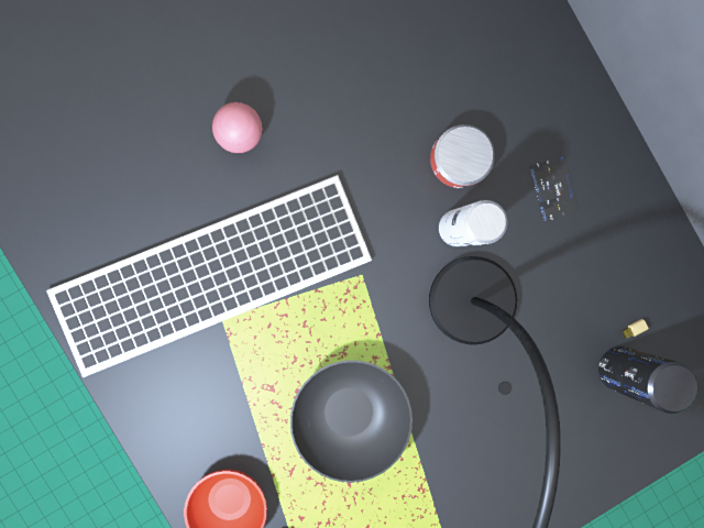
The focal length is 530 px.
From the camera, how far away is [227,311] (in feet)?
2.432

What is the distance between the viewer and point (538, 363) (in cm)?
53.5

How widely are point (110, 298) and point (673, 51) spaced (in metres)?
0.795

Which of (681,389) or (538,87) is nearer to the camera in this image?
(681,389)

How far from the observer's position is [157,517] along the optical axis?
1.618 metres

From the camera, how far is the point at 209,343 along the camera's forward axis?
0.753 m

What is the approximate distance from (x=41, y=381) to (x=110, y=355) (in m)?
1.075

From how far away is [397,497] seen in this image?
77.9cm

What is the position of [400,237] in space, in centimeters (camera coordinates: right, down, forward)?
(7.1, -3.9, 77.5)

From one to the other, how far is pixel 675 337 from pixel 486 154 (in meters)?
0.400

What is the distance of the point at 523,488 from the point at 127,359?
1.976ft

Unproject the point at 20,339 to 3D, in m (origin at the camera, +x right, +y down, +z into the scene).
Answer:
(-1.001, 0.227, 1.577)

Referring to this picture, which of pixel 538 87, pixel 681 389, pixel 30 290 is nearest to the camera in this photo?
pixel 681 389

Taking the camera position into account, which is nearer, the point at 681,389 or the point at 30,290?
the point at 681,389

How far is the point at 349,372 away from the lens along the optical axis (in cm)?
75.4

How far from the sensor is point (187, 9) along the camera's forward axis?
74.5 cm

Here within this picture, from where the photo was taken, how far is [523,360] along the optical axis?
0.793m
